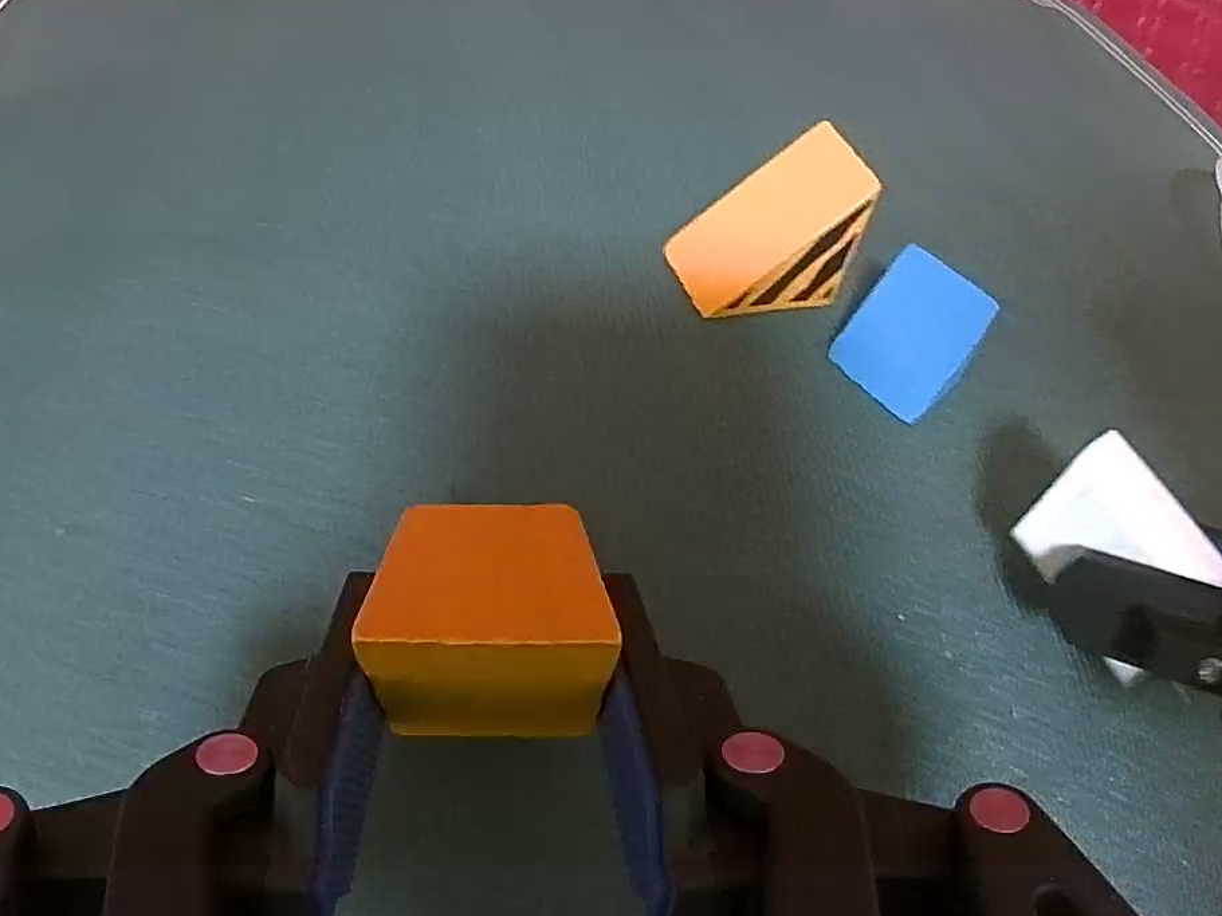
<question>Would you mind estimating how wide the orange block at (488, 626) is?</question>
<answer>Approx. 3.1 cm</answer>
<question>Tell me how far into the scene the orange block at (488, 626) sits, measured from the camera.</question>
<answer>Approx. 9.4 cm</answer>
